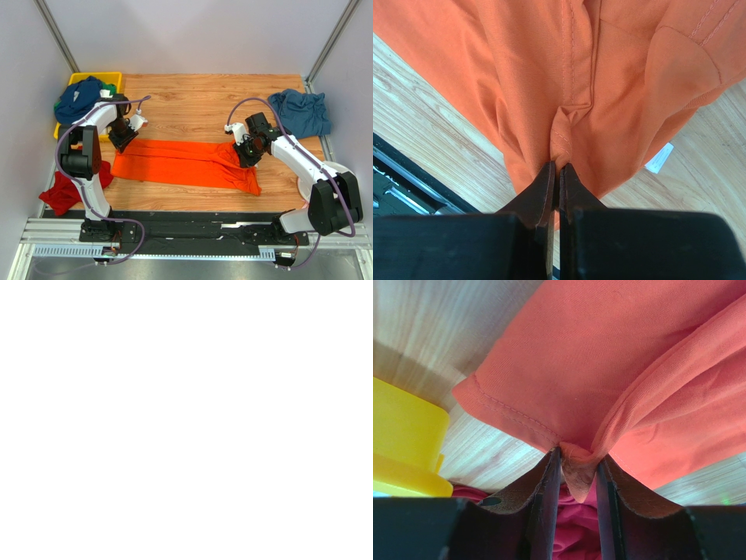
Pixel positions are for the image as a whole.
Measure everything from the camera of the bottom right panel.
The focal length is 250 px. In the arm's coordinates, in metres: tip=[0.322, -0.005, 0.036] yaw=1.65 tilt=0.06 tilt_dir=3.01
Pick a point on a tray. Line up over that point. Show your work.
Tray: pixel (379, 431)
Where the gripper would land: (578, 443)
Gap right in the image ≈ -0.096 m
Gap up in the image ≈ 0.029 m
Image right, in the arm's axes = (cos(yaw), sin(yaw)) = (cos(1.65), sin(1.65)) = (-0.079, 0.997)
Image up, in the arm's axes = (-sin(yaw), cos(yaw)) = (-0.997, -0.079)
Move = gap right · image right + gap up · image up = -0.096 · (-0.079, 0.997) + 0.029 · (-0.997, -0.079) = (-0.021, -0.098) m
Target = tip + move = (0.322, -0.005) + (-0.021, -0.098) = (0.301, -0.103) m
Distance to move = √((-0.021)² + (-0.098)²) = 0.100 m
Lined up already (within 0.02 m)? 0.100 ≥ 0.02, so no
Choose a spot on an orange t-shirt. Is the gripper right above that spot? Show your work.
Orange t-shirt: pixel (619, 355)
Where the gripper would land: (578, 443)
Gap right in the image ≈ 0.021 m
Gap up in the image ≈ 0.050 m
Image right, in the arm's axes = (cos(yaw), sin(yaw)) = (cos(1.65), sin(1.65)) = (-0.079, 0.997)
Image up, in the arm's axes = (-sin(yaw), cos(yaw)) = (-0.997, -0.079)
Move = gap right · image right + gap up · image up = 0.021 · (-0.079, 0.997) + 0.050 · (-0.997, -0.079) = (-0.052, 0.017) m
Target = tip + move = (0.322, -0.005) + (-0.052, 0.017) = (0.270, 0.012) m
Distance to move = √((-0.052)² + 0.017²) = 0.055 m
Lined up (within 0.02 m)? 0.055 ≥ 0.02, so no
